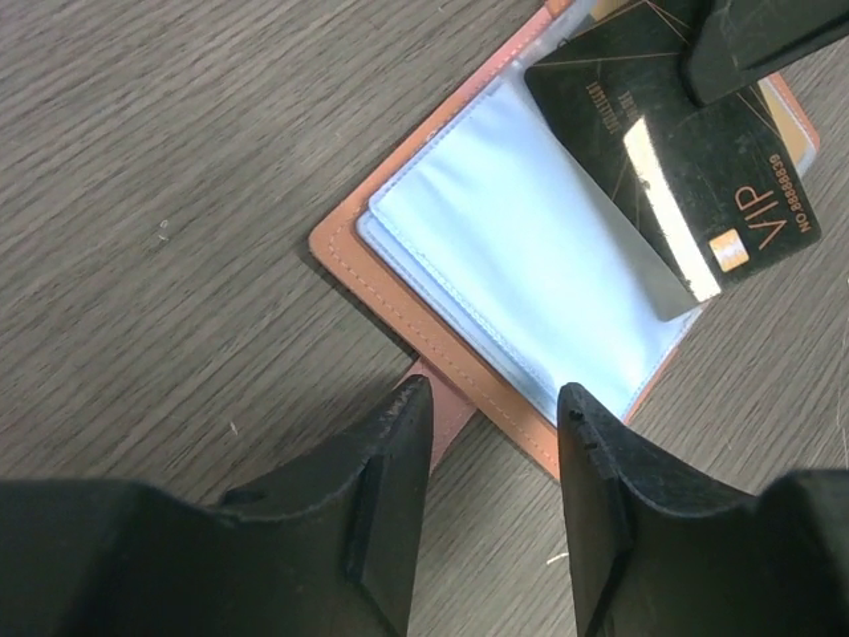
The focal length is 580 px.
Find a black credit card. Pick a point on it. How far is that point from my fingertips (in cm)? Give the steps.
Where the fingertips would meet: at (491, 391), depth ≈ 14.9 cm
Black credit card: at (690, 165), depth ≈ 16.0 cm
Forward = object depth − fingertip depth = 16.0 − 14.9 = 1.1 cm
Right of the fingertips ≈ 5.5 cm
Down from the fingertips ≈ -6.2 cm
Straight-line distance = √(forward² + right² + down²) = √(1.1² + 5.5² + (-6.2)²) = 8.4 cm
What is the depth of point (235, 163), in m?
0.135
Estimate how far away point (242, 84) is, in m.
0.136
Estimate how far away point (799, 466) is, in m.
0.211
